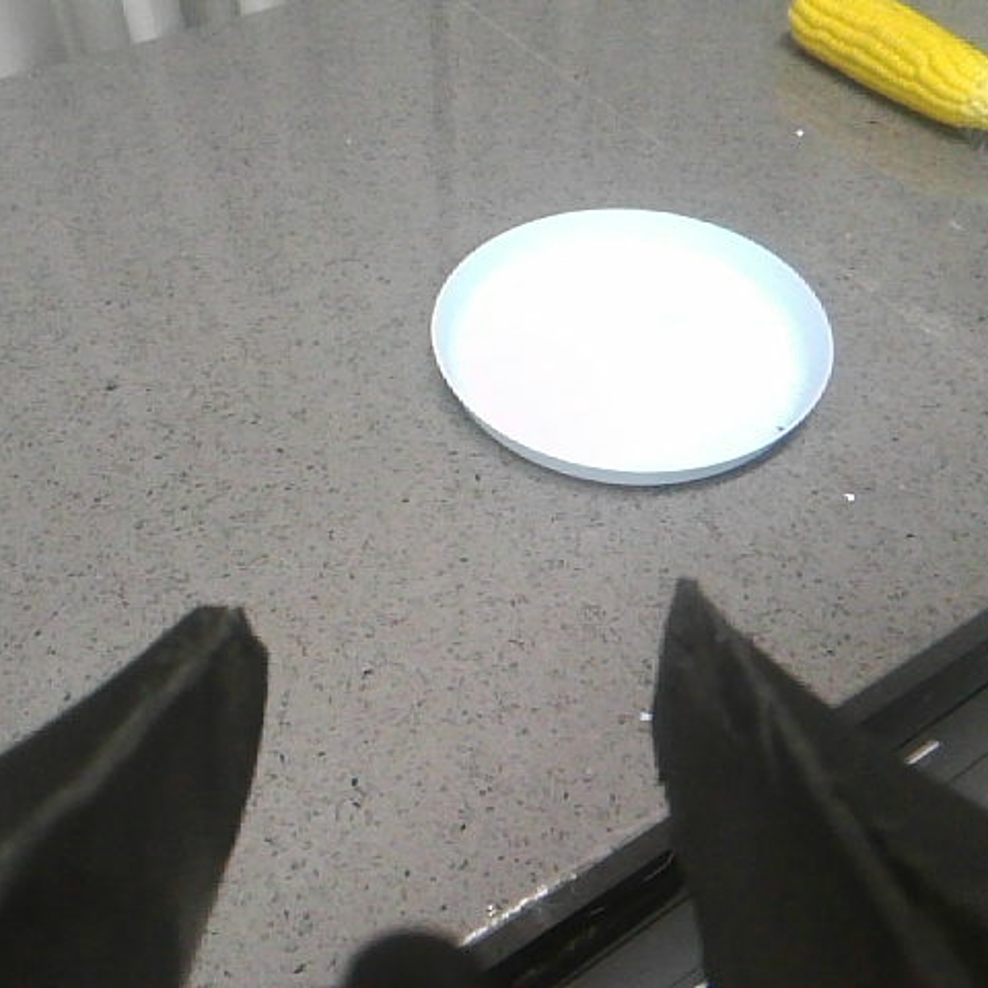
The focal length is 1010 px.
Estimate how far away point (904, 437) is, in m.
0.438
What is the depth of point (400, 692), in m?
0.363
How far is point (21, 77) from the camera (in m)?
0.687
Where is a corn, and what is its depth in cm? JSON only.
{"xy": [877, 42], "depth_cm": 62.3}
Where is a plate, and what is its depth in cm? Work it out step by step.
Location: (626, 344)
Opposite edges: (433, 347), (832, 347)
Size in pixels = 832 - 433 = 399 px
True size ≈ 18.0 cm
Depth = focal length × true size / size in pixels = 1010 × 18.0 / 399 = 45.6 cm
